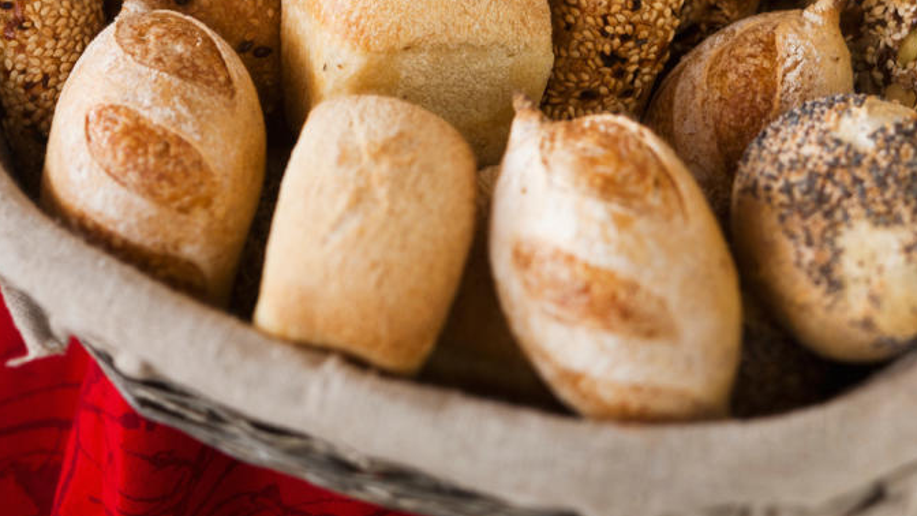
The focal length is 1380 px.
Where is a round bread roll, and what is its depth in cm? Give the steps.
Pixel: (613, 269)
Opposite edges: (520, 100), (684, 417)
Size in the image = sqrt((684 - 520)^2 + (417 - 100)^2) = 357 px
Actual size: about 10.0 cm
Depth = focal length * actual size / size in the image = 1380 * 10.0 / 357 = 38.7 cm
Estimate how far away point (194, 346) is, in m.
0.379
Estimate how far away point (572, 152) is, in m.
0.400
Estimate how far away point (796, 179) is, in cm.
41.6
